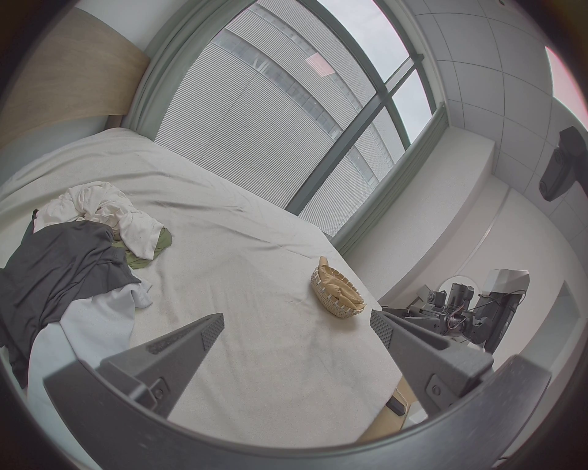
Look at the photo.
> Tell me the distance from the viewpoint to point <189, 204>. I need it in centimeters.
Depth: 53.5 cm.
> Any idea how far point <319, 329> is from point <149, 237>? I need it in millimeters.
~545 mm
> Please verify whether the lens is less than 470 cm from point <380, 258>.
Yes
